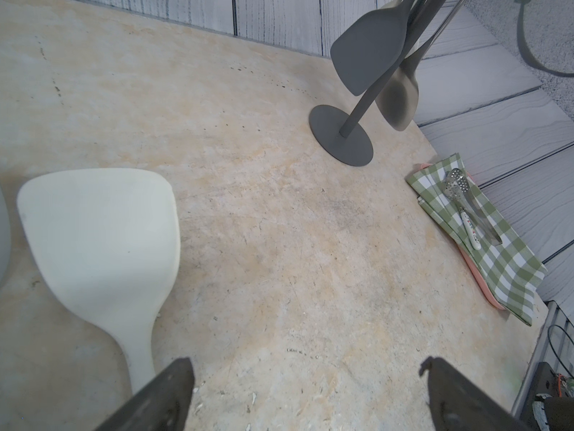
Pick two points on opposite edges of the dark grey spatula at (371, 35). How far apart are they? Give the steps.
Actual size ≈ 7.1 cm
Opposite edges: (357, 20), (395, 60)
Apparent size = sqrt((395 - 357)^2 + (60 - 20)^2) = 55 px
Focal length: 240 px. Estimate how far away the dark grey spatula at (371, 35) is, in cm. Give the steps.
Distance = focal length * actual size / apparent size = 240 * 7.1 / 55 = 31.0 cm
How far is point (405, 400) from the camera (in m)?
0.265
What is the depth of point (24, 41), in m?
0.245
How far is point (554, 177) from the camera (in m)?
0.503
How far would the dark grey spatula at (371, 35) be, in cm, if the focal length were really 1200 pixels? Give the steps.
Distance = focal length * actual size / apparent size = 1200 * 7.1 / 55 = 154.9 cm
